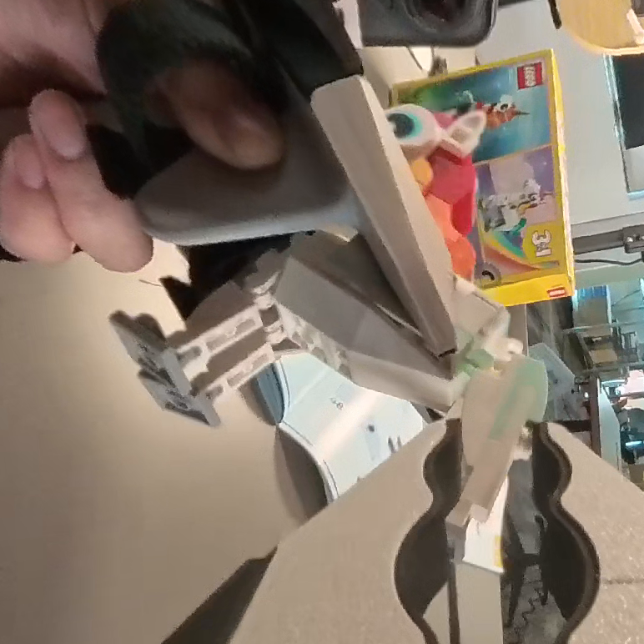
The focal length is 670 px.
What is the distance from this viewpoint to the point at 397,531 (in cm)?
9.7

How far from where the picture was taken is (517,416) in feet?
0.48

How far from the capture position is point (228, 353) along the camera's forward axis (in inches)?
7.37

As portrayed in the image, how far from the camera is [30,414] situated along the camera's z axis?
267 mm
